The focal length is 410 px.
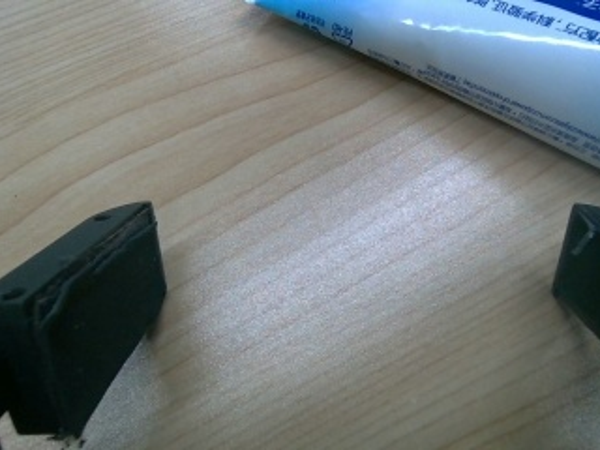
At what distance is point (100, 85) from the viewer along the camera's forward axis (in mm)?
126

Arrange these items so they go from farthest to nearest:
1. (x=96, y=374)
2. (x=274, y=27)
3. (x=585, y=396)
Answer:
(x=274, y=27) > (x=585, y=396) > (x=96, y=374)

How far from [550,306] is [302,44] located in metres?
0.104

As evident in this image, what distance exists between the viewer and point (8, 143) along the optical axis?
0.119 metres

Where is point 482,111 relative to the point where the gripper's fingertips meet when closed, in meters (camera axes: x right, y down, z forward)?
(0.035, -0.040, 0.005)

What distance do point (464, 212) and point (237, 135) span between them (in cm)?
6.6

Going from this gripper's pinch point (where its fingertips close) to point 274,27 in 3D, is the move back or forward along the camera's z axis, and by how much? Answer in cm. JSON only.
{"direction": "forward", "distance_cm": 2.1}

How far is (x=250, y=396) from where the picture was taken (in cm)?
9.0

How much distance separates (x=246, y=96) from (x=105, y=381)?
85 mm

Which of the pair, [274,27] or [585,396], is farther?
[274,27]

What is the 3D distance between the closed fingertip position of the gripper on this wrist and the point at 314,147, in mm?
32

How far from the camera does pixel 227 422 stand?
0.291 feet

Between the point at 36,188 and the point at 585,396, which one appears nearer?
the point at 585,396

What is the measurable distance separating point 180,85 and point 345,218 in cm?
6.5

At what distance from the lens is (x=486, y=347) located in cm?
9.1

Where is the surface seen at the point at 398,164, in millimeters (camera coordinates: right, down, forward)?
(27, -17, 111)

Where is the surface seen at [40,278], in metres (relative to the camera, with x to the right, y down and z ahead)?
(-0.035, 0.007, 0.057)

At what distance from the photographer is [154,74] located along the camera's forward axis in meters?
0.127

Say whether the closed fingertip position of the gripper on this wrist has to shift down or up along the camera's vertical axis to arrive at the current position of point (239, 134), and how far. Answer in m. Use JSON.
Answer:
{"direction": "up", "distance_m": 0.032}

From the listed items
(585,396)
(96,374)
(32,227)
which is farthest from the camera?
(32,227)

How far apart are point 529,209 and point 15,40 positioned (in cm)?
16.3

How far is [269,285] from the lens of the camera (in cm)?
10.0

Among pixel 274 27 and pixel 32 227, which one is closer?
pixel 32 227

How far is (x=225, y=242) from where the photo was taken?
10.5 centimetres

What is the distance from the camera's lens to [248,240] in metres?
0.105

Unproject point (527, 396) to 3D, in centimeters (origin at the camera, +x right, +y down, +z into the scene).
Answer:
(5.1, 3.9, 8.7)

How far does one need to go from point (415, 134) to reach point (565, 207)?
4.5cm
